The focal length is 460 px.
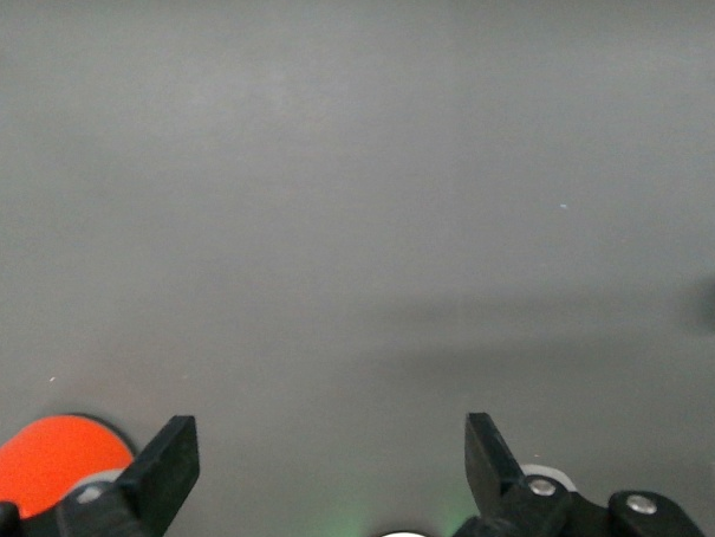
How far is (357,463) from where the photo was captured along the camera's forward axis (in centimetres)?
64.5

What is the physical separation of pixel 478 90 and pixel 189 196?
1.242 ft

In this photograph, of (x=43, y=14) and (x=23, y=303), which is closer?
(x=43, y=14)

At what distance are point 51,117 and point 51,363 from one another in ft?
1.066

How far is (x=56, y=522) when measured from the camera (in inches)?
4.11

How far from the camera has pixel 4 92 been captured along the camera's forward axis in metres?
0.558

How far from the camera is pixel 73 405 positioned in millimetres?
637

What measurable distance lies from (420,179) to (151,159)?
334mm

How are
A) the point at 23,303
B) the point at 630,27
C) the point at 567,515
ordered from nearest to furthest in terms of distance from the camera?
the point at 567,515
the point at 630,27
the point at 23,303

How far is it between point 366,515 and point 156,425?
32.7 centimetres

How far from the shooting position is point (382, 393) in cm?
62.4

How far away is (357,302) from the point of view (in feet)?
1.969

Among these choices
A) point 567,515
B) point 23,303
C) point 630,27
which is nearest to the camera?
point 567,515

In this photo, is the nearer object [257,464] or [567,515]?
[567,515]

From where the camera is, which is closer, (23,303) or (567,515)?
(567,515)

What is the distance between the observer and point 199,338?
2.015ft

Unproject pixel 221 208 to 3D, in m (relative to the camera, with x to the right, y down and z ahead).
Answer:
(-0.172, -0.075, 0.580)

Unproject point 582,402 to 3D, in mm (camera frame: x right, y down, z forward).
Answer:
(309, 185, 623)

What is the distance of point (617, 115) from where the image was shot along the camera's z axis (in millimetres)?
552

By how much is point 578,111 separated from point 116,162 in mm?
573

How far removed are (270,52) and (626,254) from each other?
1.681 ft

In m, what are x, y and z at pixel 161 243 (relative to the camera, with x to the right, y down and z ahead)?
(-0.252, -0.033, 0.590)

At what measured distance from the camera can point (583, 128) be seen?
555mm
